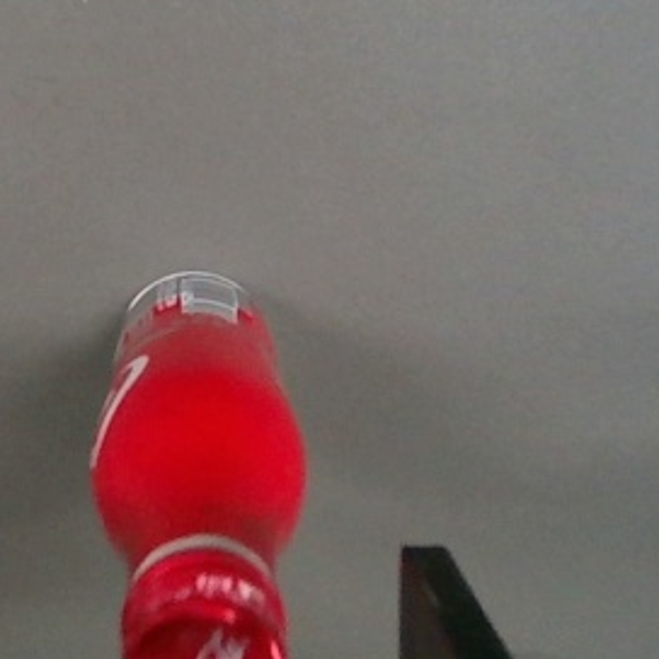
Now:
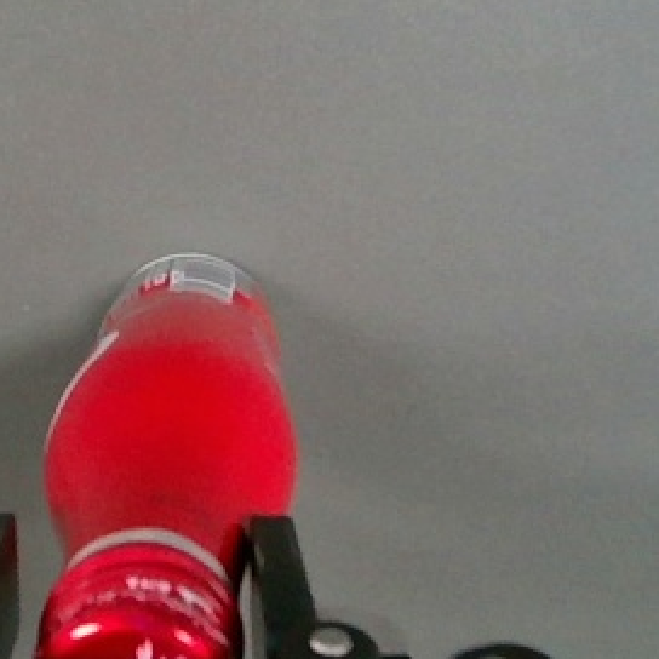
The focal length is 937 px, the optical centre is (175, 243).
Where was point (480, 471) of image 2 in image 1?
[459, 464]
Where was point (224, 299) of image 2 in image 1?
[230, 318]
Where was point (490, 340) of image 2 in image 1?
[466, 346]
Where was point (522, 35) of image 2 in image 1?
[492, 70]
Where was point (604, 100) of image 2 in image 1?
[569, 128]
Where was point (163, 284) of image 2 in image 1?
[175, 306]
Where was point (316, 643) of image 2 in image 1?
on the gripper
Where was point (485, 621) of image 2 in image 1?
hidden
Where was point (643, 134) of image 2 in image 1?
[605, 158]
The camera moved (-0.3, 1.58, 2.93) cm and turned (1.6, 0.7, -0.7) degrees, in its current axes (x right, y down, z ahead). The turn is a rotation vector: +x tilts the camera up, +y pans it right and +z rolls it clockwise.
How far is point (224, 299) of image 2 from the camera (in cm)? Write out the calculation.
Same point in image 1: (230, 318)
Lens distortion: small
Without the rotation = (230, 318) rotated by (-1.6, -0.7, 0.7) degrees = (218, 345)
Disparity in y = 345 − 299 = 46 px
Pixels from centre = 345 − 243 = 102 px
Depth = (focal length × move down − pixels from centre × move ahead) / disparity = (937 × 1.58 − 102 × 2.93) / 46 = (1480.46 − 298.86) / 46 = 1181.6 / 46 = 25.7 cm
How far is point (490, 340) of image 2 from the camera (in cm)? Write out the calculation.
Same point in image 1: (466, 346)
Lens distortion: small
Without the rotation = (466, 346) rotated by (-1.6, -0.7, 0.7) degrees = (453, 376)
Disparity in x = 453 − 490 = -37 px
Pixels from centre = 453 − 175 = 278 px
Depth = (focal length × move right − pixels from centre × move ahead) / disparity = (937 × (-0.3) − 278 × 2.93) / (-37) = (-281.1 − 814.54) / (-37) = -1095.64 / (-37) = 29.6 cm
